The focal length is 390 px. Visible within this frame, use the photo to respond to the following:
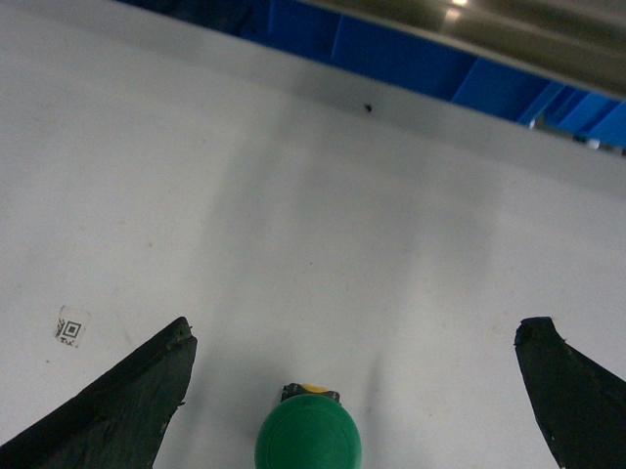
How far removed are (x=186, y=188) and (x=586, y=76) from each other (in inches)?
9.37

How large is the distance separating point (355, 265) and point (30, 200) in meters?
0.206

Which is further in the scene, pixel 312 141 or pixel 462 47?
pixel 312 141

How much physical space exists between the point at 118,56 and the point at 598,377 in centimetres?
32.9

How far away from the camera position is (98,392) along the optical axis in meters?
0.072

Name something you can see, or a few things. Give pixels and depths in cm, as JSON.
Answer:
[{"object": "green cap", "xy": [308, 443], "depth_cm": 13.9}]

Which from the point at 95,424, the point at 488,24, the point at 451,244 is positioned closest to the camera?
the point at 95,424

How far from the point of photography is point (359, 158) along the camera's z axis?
0.878 feet

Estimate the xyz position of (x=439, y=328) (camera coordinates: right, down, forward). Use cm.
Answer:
(7.2, 5.2, 23.3)

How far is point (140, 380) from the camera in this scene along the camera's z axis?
7.5 centimetres

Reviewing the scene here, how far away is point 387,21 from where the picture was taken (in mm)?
211

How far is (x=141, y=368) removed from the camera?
7.8cm

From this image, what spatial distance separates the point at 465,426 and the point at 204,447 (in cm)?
14.1

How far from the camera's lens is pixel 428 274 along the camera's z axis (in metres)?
0.244

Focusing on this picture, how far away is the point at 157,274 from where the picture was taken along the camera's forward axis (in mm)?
234

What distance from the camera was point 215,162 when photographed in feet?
0.853

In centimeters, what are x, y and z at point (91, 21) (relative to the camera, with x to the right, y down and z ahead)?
(-16.9, -16.4, 29.2)

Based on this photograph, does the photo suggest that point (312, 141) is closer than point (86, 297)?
No
